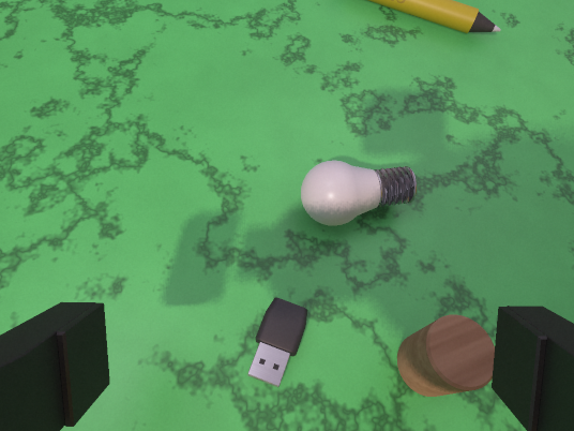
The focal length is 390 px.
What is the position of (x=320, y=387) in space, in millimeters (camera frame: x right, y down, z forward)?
(13, 63, 141)

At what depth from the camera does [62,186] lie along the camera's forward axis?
0.17 meters

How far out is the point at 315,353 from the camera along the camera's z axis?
0.15m

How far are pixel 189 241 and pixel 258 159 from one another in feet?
0.17

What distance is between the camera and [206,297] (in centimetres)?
15.4

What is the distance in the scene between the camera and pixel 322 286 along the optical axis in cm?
16.0

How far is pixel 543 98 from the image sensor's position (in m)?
0.23

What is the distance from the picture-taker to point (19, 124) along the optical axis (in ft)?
0.62

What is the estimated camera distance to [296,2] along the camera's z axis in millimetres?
251

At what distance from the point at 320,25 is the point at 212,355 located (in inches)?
8.02

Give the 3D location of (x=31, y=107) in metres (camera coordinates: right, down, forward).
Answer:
(-0.126, -0.053, 0.193)

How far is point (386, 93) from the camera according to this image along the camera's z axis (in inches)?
8.56
